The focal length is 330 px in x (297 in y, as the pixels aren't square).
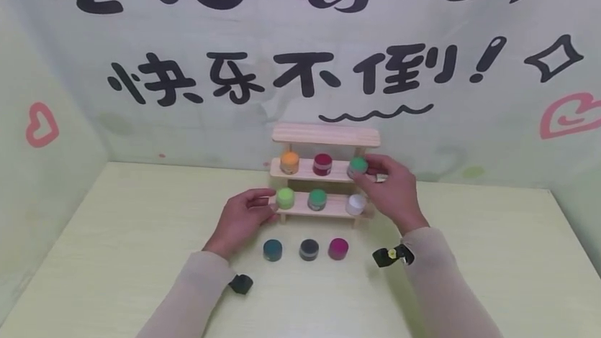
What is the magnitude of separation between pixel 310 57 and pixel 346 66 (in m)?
0.059

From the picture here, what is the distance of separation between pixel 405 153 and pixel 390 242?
19.6 centimetres

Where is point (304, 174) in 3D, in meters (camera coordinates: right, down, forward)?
(0.007, 0.010, 0.611)

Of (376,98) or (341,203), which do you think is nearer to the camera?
(376,98)

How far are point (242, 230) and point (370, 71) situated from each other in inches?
13.62

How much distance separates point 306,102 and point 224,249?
12.08 inches

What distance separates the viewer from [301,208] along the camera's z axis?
0.625 m

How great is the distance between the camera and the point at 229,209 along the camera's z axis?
58.0 cm

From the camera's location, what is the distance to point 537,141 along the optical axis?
596mm

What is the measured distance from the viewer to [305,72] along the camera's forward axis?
53.4 centimetres

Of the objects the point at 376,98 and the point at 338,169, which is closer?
the point at 376,98

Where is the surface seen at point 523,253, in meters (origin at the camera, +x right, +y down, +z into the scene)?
(0.423, 0.178, 0.637)

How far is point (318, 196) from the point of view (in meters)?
0.596

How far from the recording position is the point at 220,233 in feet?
1.759

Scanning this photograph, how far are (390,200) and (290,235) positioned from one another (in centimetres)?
21.4

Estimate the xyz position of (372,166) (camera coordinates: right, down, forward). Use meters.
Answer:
(0.128, -0.006, 0.593)

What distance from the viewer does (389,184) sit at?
528 mm

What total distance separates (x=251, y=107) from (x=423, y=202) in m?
0.435

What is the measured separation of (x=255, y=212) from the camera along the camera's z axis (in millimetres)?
589

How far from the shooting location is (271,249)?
1.949 feet
